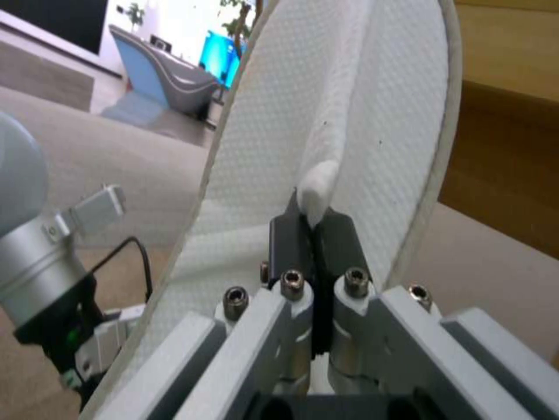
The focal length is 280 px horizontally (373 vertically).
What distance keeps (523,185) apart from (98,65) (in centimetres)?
497.1

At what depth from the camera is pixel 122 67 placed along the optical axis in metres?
4.268

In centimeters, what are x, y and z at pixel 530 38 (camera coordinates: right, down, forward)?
(30.9, -15.6, 34.8)

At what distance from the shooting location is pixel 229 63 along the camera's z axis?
457.5 cm

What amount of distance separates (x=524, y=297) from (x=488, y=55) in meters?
0.722

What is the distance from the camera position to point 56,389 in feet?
1.780

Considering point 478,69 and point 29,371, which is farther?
point 29,371

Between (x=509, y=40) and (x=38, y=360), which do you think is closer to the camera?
(x=509, y=40)

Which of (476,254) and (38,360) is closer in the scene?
(38,360)

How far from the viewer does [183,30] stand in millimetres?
4265

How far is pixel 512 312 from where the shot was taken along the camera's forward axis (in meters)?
0.838

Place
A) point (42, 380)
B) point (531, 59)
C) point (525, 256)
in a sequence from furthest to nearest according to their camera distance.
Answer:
point (525, 256)
point (42, 380)
point (531, 59)

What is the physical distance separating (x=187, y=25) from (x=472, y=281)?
451.7 centimetres

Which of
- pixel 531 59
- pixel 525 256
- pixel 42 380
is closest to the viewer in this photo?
pixel 531 59

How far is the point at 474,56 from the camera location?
1.251 feet

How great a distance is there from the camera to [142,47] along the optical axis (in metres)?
4.109

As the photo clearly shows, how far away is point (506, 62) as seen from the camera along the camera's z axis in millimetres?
360

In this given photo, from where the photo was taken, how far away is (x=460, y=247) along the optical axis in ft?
2.996

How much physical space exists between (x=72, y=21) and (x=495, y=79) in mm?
4832

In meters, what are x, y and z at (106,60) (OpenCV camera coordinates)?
(-2.578, -1.626, 4.154)

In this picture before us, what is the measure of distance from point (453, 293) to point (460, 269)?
0.063 meters

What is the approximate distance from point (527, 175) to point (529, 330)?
440 mm

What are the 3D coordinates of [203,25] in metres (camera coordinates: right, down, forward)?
(-1.180, -2.088, 4.321)
